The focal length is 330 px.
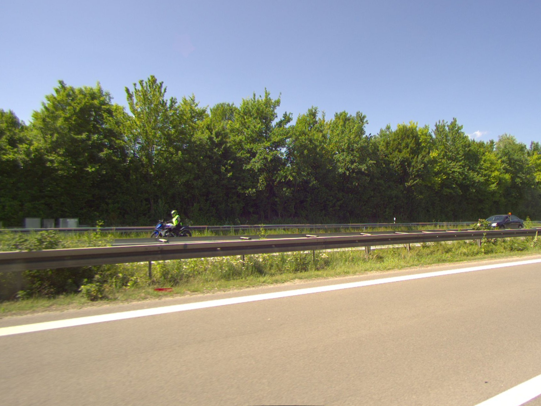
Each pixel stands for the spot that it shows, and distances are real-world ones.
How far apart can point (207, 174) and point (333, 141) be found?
15.1 metres

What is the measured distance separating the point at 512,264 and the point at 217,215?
81.3 ft

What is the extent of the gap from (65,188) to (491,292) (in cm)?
2699

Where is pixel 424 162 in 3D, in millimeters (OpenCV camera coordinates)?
(19225, -4806, 40394)

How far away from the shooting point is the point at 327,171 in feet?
116

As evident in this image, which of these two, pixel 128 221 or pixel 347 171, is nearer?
pixel 128 221

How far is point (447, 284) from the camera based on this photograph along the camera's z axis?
6.38 m

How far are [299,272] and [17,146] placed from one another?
2480 centimetres

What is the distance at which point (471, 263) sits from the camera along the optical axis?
8878 millimetres

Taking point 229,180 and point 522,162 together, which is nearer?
point 229,180

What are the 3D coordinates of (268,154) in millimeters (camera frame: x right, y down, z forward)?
(-107, -4127, 29593)

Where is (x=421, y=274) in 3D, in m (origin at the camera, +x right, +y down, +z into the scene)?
(3.45, 1.57, 7.40)

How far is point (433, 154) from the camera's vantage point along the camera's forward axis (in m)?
42.6

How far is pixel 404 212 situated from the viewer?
42214 mm

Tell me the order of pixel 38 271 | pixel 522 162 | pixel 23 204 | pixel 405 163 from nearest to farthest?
pixel 38 271 < pixel 23 204 < pixel 405 163 < pixel 522 162

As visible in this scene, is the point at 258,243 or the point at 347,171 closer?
the point at 258,243

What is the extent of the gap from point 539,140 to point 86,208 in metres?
77.1

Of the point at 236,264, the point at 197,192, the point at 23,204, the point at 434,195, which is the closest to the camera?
the point at 236,264

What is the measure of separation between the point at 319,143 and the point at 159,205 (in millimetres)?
16196

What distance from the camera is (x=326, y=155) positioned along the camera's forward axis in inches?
1417

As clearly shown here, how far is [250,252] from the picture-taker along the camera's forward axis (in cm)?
739

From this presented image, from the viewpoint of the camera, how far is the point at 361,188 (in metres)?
37.9

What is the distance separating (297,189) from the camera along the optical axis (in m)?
36.2
